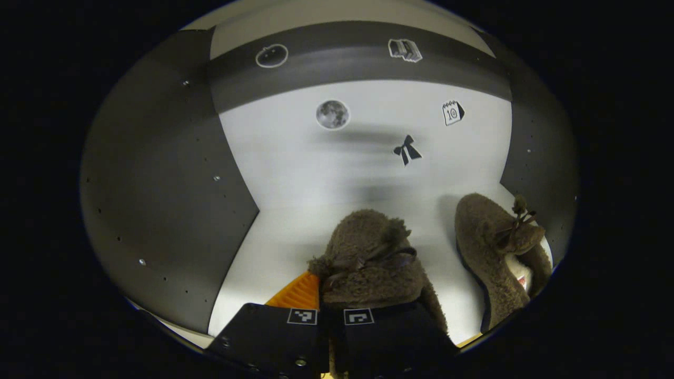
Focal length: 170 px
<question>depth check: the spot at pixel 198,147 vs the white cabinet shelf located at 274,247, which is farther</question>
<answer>the white cabinet shelf located at 274,247</answer>
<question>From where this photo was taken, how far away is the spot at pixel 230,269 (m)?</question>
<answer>0.170m</answer>
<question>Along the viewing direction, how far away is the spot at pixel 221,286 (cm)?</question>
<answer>14.1cm</answer>
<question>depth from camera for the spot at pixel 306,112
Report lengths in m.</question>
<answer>0.171m</answer>
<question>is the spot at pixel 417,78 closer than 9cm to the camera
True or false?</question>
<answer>false</answer>
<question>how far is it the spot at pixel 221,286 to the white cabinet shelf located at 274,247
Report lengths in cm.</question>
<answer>10.0cm</answer>
